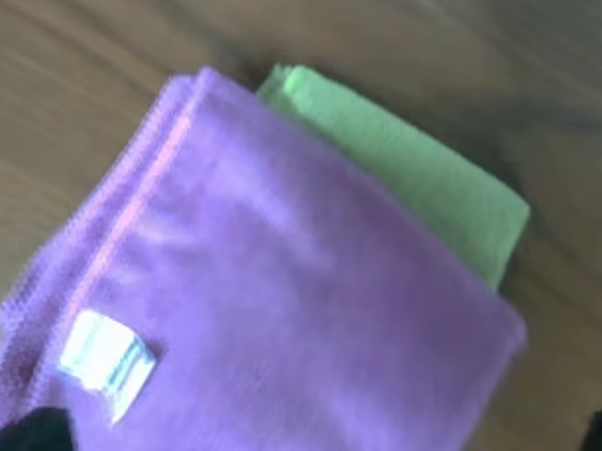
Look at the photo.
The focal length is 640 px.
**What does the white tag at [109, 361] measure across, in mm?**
roughly 30 millimetres

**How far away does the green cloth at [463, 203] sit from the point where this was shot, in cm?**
roughly 25.5 centimetres

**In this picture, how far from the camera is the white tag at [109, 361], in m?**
roughly 0.209 metres

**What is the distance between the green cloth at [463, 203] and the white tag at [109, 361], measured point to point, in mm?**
roughly 144 millimetres

